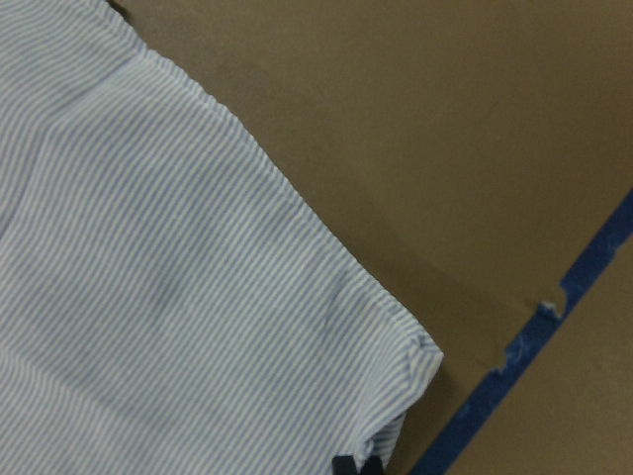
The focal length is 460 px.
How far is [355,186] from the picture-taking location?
18.0 centimetres

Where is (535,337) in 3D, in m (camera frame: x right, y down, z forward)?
(0.080, 0.037, 0.168)

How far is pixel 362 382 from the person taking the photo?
167mm

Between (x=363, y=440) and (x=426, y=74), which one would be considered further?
(x=426, y=74)

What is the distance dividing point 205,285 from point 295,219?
0.146ft

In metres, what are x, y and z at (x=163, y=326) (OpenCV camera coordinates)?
(-0.061, 0.036, 0.181)

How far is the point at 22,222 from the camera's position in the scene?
0.19m

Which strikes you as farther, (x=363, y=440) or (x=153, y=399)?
(x=153, y=399)

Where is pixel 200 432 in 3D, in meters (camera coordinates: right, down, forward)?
(-0.044, 0.075, 0.173)

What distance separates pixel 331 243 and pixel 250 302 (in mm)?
39

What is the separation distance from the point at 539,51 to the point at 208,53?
0.13 meters

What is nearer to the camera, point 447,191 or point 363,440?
point 363,440

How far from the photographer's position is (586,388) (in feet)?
0.54

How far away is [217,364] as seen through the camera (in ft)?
0.58

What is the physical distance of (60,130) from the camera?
0.19 m

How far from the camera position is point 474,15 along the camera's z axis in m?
0.18

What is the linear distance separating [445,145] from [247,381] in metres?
0.12

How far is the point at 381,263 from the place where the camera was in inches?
6.91

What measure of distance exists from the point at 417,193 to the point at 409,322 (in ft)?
0.16

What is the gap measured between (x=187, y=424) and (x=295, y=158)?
4.36 inches

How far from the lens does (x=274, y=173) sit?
7.16 inches
